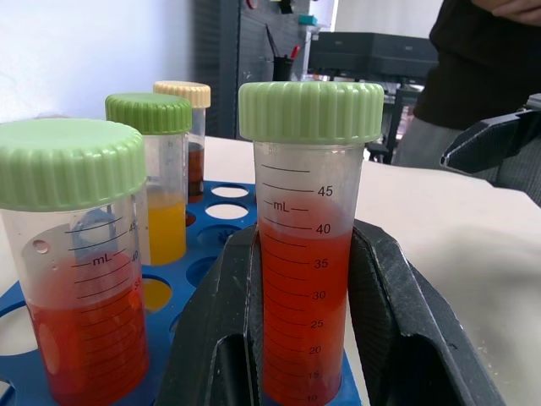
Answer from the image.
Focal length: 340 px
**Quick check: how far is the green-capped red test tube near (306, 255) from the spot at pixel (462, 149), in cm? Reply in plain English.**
The estimated distance from the spot at pixel (462, 149) to the green-capped red test tube near (306, 255) is 12.6 cm.

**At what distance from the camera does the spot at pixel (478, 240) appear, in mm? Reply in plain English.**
The range from the camera to the spot at pixel (478, 240) is 313 mm.

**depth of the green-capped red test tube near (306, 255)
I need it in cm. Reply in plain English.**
Along the camera's viewing axis, the green-capped red test tube near (306, 255) is 7.8 cm out.

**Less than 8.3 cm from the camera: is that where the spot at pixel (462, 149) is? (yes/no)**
no

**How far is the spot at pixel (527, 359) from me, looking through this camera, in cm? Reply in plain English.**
The spot at pixel (527, 359) has a depth from the camera of 18.3 cm.

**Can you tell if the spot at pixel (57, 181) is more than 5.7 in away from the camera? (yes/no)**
no

